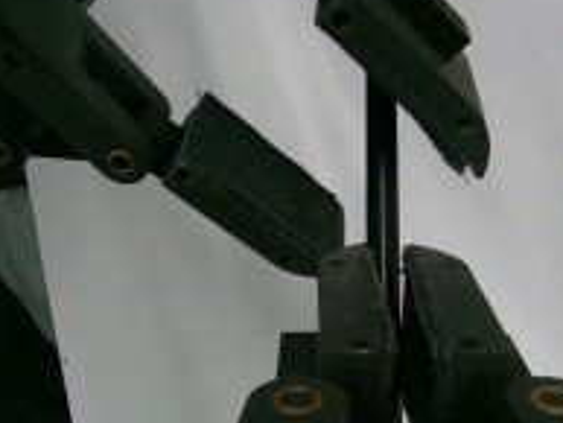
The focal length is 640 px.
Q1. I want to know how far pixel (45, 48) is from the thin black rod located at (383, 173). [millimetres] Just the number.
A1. 65

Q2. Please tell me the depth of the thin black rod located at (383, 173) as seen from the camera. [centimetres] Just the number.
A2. 9.1

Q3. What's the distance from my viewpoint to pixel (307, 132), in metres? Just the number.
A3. 0.230

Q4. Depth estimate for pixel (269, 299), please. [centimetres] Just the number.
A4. 21.2

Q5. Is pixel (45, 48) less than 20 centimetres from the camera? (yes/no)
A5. yes

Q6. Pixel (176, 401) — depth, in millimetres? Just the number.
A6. 208

